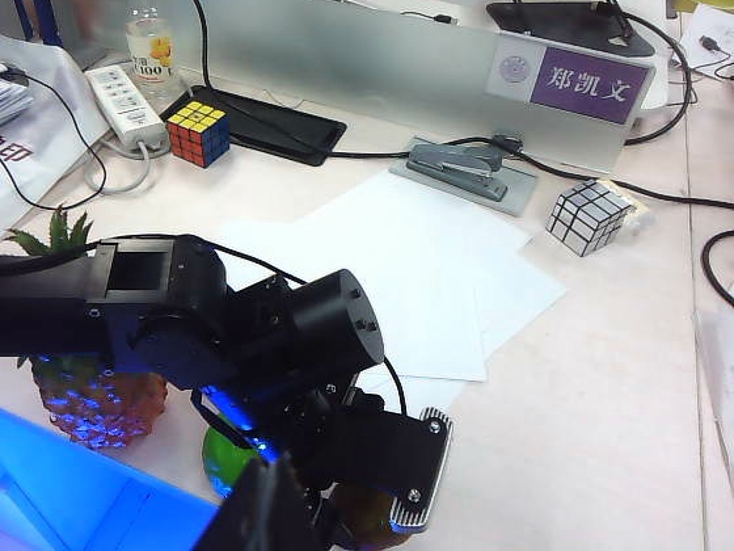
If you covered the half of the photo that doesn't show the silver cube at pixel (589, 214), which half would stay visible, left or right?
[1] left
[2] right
2
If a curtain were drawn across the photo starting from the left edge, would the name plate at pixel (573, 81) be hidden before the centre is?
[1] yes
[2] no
2
